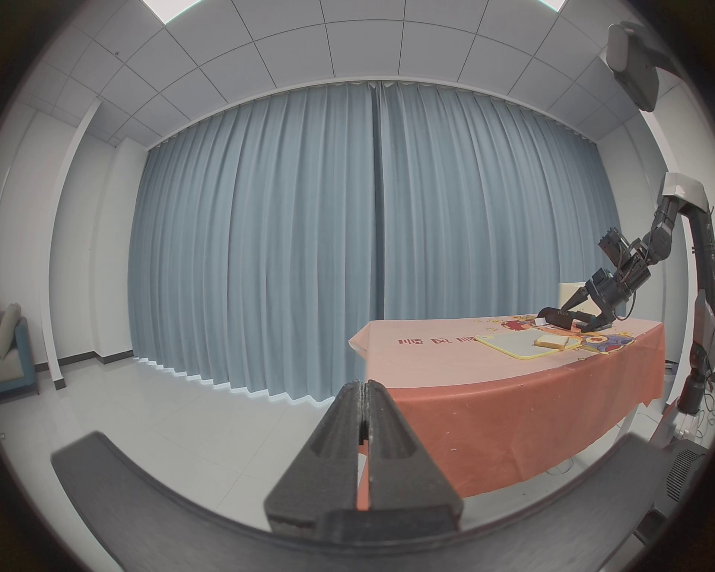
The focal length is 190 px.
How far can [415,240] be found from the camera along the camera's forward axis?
4.154 ft

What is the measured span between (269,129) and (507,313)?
2.54 meters

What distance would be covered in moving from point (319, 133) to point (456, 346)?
1732mm

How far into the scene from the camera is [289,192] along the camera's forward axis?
132.6cm

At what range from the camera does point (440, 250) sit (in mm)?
1263

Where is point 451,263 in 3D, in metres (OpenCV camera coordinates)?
(0.667, -0.149, 1.269)

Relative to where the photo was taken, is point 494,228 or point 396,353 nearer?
point 396,353

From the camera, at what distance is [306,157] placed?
1.33 m

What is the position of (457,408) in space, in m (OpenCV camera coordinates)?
(0.138, 0.169, 0.218)

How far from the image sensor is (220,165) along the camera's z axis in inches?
53.95

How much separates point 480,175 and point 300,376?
210.3 centimetres

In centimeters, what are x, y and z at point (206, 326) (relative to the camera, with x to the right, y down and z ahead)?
(-127.9, 35.6, 137.3)

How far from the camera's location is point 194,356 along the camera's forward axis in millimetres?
1414

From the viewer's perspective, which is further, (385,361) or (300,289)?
(300,289)

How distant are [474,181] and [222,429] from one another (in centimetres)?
246.2

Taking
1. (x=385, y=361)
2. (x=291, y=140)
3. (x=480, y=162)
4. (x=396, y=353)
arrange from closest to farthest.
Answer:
(x=385, y=361) → (x=396, y=353) → (x=480, y=162) → (x=291, y=140)

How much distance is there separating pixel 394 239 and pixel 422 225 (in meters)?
0.23

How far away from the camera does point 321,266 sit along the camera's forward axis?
132.7 centimetres

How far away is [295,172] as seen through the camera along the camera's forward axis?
4.287ft

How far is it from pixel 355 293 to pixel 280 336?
663 mm

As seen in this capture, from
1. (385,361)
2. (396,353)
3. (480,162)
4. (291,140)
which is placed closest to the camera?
(385,361)

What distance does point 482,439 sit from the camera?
0.21 metres
